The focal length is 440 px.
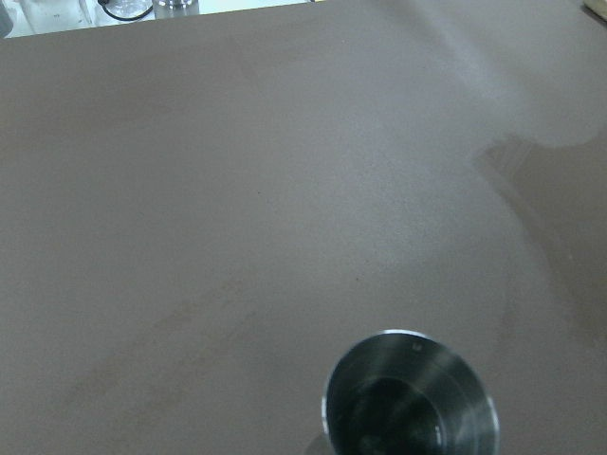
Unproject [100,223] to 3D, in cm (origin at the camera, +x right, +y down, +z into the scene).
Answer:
(-13.0, -0.4, 28.2)

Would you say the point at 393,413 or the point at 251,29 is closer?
the point at 393,413

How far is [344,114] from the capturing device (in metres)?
0.365

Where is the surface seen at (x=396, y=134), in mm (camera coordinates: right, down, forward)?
(75, -78, 357)

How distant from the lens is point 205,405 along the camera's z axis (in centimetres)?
22.4

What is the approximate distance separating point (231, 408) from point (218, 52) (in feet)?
1.014

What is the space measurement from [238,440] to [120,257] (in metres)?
0.129

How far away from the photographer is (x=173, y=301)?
25.5cm

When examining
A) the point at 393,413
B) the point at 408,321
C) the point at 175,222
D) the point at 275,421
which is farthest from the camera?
the point at 175,222

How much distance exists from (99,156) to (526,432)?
1.043 feet

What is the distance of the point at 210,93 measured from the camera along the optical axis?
1.198ft

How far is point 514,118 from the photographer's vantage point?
1.258ft

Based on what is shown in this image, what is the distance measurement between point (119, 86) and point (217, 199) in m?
0.146

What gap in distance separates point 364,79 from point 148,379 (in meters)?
0.302

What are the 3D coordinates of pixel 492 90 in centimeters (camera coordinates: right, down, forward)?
(17.3, -12.8, 40.4)

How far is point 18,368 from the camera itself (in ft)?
0.741

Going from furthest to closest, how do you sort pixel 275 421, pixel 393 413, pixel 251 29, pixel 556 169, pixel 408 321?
pixel 251 29
pixel 556 169
pixel 408 321
pixel 275 421
pixel 393 413

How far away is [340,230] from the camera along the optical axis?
0.296 meters

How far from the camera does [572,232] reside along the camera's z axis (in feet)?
1.027

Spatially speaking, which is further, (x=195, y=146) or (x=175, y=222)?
(x=195, y=146)

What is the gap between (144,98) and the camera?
35.5 centimetres

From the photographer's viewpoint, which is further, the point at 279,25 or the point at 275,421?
the point at 279,25

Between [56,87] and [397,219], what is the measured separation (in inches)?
11.34
